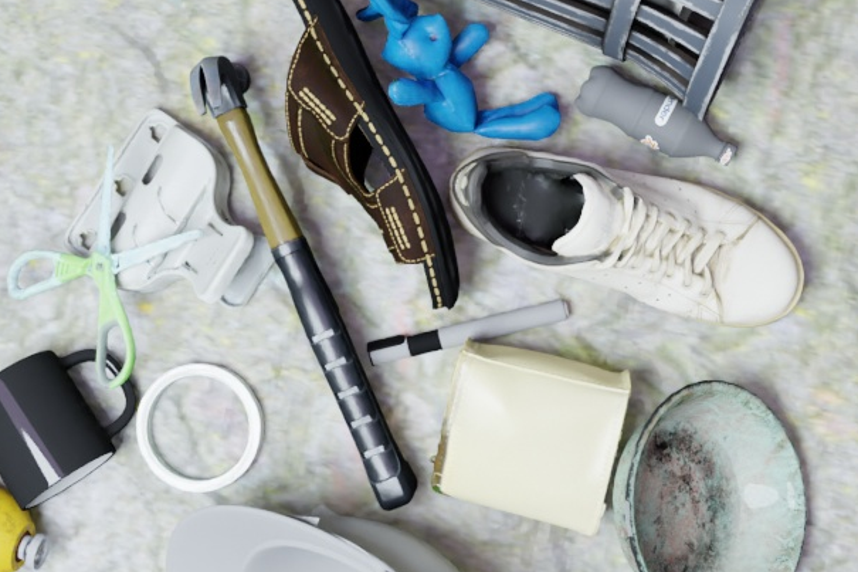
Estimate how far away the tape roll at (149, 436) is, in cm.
94.1
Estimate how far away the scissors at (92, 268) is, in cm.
91.0
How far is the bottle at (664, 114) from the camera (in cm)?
87.5
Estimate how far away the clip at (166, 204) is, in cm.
93.0
